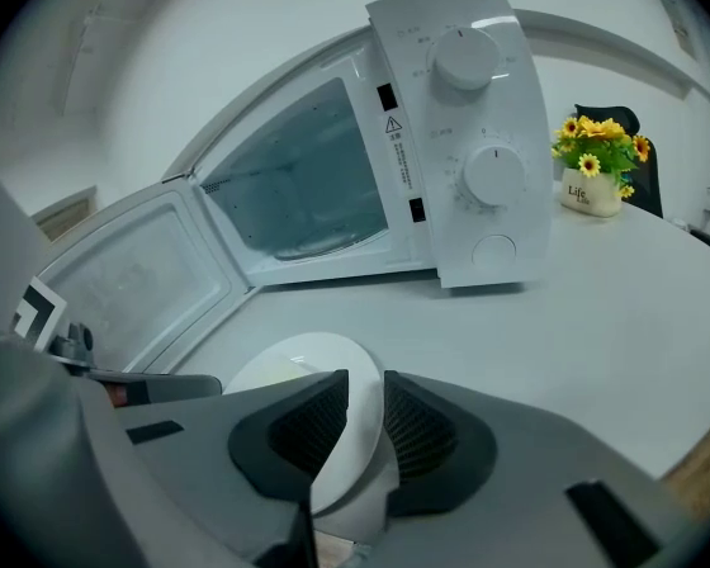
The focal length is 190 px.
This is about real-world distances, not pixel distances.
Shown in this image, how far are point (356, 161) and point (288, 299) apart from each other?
1.086 ft

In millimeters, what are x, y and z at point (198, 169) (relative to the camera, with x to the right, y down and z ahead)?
(-249, -176, 225)

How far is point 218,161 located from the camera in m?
0.205

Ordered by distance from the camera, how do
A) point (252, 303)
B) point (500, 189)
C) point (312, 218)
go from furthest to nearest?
1. point (312, 218)
2. point (252, 303)
3. point (500, 189)

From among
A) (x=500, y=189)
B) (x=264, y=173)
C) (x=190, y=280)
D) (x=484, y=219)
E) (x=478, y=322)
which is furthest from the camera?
(x=264, y=173)

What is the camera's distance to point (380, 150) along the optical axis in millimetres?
144

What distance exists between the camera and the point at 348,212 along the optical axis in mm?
456

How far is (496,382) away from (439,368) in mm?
39

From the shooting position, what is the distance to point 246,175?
0.325 metres

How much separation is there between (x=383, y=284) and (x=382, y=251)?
0.153 feet

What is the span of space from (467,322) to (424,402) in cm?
10.0

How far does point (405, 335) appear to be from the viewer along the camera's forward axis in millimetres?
159

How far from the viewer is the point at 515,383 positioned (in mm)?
90

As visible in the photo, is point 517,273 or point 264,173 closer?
point 517,273

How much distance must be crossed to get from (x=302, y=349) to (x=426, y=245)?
152 mm

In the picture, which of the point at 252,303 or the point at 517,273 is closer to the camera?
the point at 517,273

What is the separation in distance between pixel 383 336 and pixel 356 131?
0.393 m

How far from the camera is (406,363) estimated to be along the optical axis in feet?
0.449

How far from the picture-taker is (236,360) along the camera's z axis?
20.5 centimetres

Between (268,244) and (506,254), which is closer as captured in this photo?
(506,254)

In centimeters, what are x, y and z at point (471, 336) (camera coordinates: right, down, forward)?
(9.0, 4.2, 13.2)

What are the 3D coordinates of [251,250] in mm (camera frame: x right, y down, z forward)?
(-201, -63, 345)

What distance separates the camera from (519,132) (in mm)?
74
